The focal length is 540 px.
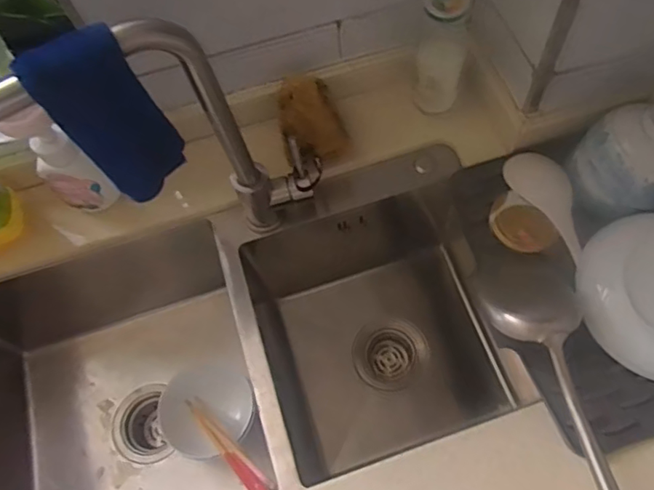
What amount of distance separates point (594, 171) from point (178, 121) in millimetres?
524

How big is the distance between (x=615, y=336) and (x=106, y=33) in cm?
55.1

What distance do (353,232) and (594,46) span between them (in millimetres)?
419

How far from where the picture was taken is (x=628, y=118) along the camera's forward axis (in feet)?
1.96

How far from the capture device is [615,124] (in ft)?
1.99

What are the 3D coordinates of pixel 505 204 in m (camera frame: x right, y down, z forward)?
(0.216, -0.049, 0.644)

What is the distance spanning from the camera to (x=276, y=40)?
0.67 meters

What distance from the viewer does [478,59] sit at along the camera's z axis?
0.70m

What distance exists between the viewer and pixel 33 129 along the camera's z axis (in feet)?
1.96

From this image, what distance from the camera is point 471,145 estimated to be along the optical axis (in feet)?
2.36

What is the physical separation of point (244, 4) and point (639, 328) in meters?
0.57

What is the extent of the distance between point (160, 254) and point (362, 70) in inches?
16.97

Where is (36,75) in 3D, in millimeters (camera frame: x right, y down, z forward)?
(-204, -120, 397)

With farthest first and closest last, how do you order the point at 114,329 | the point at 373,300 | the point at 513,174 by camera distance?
the point at 373,300 → the point at 114,329 → the point at 513,174

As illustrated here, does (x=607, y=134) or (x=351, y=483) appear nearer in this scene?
(x=351, y=483)

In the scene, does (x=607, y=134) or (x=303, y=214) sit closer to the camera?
(x=607, y=134)

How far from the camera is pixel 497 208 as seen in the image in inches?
25.36

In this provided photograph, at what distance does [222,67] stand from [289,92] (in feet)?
0.30

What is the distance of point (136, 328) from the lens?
34.28 inches

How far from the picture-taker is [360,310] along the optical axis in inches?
51.37

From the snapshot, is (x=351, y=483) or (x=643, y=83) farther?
(x=643, y=83)

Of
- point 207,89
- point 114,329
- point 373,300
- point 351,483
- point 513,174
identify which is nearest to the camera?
point 207,89

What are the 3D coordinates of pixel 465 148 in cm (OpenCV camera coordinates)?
(18.6, -12.9, 71.7)
